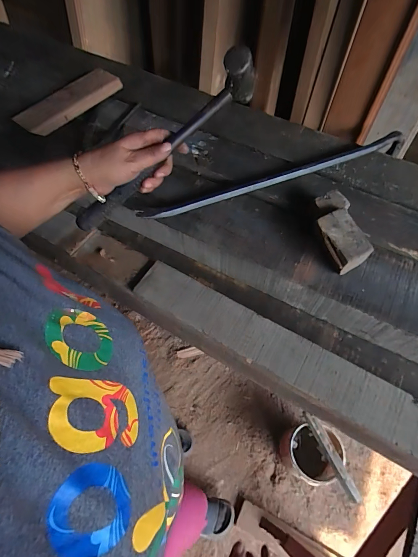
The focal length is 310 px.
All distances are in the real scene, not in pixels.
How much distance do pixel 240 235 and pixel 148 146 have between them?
0.231 m

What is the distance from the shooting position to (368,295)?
50.3 centimetres

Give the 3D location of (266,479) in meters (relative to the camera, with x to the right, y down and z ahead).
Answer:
(0.204, 0.714, 1.109)

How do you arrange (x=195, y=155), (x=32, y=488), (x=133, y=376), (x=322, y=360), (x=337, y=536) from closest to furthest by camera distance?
(x=32, y=488) < (x=133, y=376) < (x=322, y=360) < (x=195, y=155) < (x=337, y=536)

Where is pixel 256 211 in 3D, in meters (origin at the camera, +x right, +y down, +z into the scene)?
(0.089, -0.126, 0.588)

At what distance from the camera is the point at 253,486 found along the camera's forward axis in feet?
3.609

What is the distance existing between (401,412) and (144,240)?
20.91 inches

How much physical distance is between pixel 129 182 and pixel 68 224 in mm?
248

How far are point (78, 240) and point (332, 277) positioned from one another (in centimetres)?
46.1

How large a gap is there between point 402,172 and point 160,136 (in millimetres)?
504

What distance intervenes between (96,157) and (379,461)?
132.9 centimetres

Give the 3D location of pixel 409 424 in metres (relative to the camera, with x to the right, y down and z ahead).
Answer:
(0.275, 0.201, 0.430)

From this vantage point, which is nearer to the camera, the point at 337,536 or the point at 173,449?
the point at 173,449

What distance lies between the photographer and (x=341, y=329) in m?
0.551

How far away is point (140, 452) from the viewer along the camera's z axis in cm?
26.5

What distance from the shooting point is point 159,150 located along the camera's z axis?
401mm

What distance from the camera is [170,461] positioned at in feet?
1.146

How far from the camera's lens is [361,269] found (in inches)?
20.77

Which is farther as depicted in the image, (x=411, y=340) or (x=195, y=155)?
(x=195, y=155)

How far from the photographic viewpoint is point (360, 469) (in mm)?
1126

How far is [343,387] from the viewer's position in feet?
1.492

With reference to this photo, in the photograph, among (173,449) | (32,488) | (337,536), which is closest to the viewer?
(32,488)

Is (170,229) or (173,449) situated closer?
(173,449)
